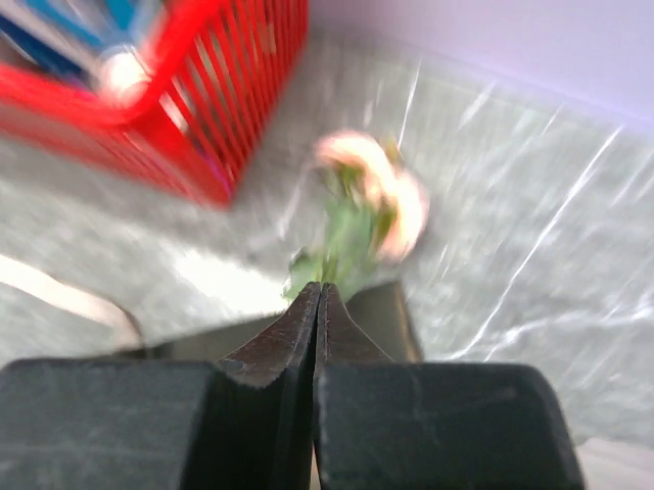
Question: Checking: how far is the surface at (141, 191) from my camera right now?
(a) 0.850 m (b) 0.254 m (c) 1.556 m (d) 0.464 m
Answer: d

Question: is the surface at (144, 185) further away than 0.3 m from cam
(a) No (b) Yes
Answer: b

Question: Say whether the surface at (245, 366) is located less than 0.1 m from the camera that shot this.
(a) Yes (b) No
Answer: a

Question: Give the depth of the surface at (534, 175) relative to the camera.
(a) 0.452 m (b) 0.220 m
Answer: a

